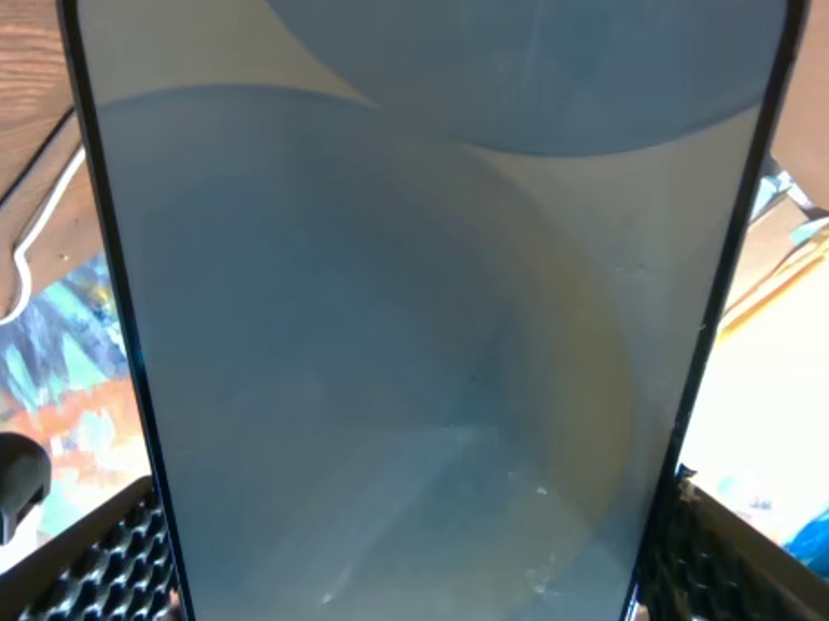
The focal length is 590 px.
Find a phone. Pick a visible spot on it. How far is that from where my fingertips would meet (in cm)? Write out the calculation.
Where the fingertips would meet: at (379, 508), depth ≈ 9.5 cm
Phone: at (426, 162), depth ≈ 6.5 cm
Ahead = object depth - fingertip depth = 6.5 - 9.5 = -3.0 cm
Right of the fingertips ≈ 0.5 cm
Down from the fingertips ≈ -4.9 cm
Distance = √(ahead² + right² + down²) = √((-3.0)² + 0.5² + (-4.9)²) = 5.8 cm
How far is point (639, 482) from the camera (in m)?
0.082
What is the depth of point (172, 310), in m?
0.073
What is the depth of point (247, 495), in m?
0.085
